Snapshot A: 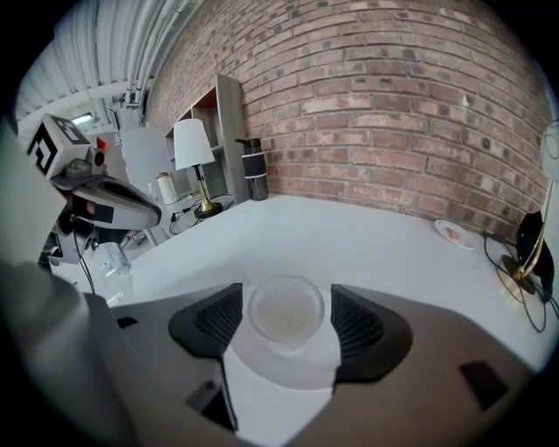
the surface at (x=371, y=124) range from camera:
11.7 in
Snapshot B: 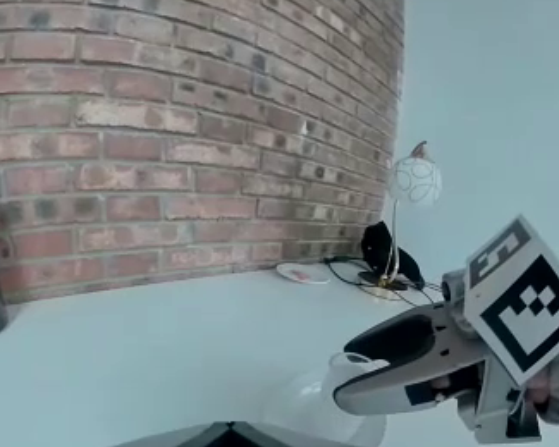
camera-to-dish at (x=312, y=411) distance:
9.3 in
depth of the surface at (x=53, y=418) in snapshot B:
5.8 in
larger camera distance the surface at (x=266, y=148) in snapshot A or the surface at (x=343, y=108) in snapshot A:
The surface at (x=266, y=148) in snapshot A
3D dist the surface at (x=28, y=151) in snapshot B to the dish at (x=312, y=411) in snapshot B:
22.7 in
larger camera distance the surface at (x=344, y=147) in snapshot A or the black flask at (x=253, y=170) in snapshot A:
The black flask at (x=253, y=170) in snapshot A
